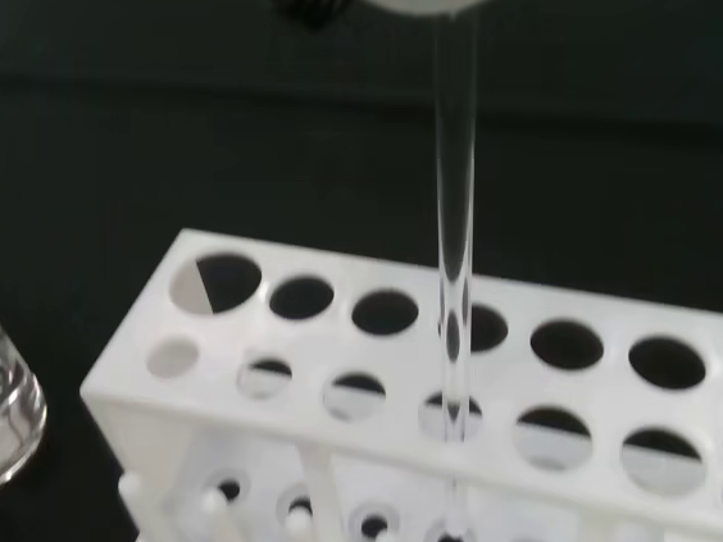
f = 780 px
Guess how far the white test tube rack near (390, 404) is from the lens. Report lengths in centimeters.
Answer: Approx. 22.4 centimeters
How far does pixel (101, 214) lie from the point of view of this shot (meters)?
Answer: Approx. 0.431 meters
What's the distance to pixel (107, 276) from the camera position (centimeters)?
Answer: Approx. 39.8 centimeters
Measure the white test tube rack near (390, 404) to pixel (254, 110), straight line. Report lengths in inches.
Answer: Approx. 12.0 inches
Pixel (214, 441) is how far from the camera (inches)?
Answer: Approx. 12.5 inches
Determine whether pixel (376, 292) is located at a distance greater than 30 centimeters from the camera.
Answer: No
